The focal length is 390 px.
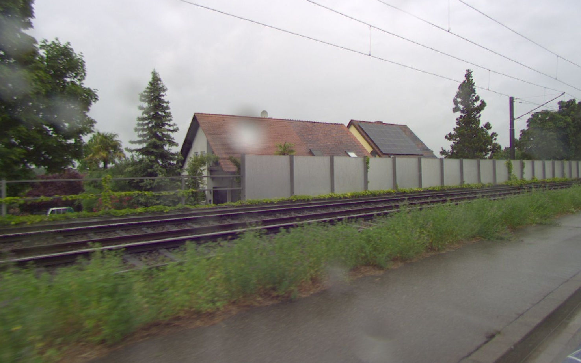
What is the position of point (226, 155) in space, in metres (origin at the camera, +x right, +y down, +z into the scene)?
(-5.06, -2.00, 30.49)

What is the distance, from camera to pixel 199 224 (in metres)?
10.6

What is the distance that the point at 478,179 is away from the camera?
2740 centimetres

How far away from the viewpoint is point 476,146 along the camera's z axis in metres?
46.8

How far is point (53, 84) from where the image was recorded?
41.0ft

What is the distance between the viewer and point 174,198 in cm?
2328

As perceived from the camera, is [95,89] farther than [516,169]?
No

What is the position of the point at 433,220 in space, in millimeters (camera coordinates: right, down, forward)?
(2307, 601, 6545)

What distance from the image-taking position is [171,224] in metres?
10.4

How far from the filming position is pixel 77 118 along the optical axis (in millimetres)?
13031

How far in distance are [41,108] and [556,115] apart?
46513 mm

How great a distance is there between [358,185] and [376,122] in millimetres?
32033

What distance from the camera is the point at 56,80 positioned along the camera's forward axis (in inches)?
495

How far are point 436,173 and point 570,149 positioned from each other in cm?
2850

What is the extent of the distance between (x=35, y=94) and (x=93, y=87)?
1.93 metres

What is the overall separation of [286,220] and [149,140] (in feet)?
48.4

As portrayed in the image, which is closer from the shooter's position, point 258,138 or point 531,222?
point 531,222

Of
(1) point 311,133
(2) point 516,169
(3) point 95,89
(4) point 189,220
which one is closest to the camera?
(4) point 189,220

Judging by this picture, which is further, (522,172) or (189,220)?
(522,172)

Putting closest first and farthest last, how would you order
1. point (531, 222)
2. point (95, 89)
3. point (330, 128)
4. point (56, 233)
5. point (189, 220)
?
point (56, 233)
point (531, 222)
point (189, 220)
point (95, 89)
point (330, 128)

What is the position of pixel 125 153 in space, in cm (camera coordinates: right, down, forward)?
(-1154, -190, 2658)

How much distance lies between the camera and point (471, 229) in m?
7.43

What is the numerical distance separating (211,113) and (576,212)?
27876mm
